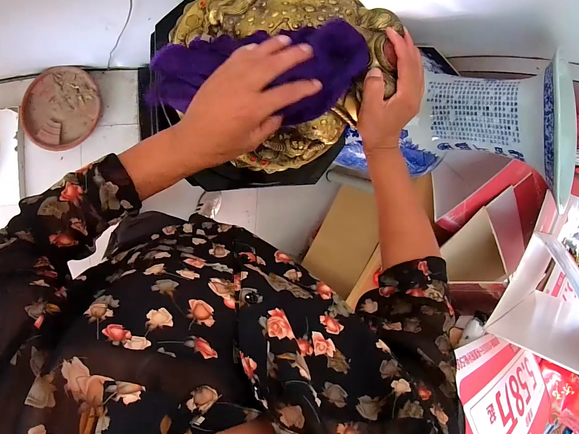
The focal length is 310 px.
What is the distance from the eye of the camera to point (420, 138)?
2.090 ft

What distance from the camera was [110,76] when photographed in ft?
3.340

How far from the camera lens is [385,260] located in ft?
1.250

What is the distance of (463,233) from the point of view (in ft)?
2.736

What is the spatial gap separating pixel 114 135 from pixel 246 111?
3.734 ft

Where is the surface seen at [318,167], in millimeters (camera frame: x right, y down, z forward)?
(66, -107, 661)

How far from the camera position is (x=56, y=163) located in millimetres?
980

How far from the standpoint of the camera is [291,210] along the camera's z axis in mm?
1554

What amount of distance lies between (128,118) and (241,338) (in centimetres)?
124.0

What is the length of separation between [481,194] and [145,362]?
3.515 feet

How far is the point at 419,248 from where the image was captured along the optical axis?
1.156 ft

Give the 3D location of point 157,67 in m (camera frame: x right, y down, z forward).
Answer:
(-0.149, -0.185, 0.313)

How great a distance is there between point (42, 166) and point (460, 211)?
5.167 feet

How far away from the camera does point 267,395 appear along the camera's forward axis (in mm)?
190

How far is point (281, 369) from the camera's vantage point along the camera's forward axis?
0.201 m

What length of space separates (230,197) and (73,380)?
133.7 cm

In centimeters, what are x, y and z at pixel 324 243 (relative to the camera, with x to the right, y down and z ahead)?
(18.9, 13.9, 163.1)

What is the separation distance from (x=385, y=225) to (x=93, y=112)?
114.9 centimetres

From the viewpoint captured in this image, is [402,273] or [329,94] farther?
[402,273]
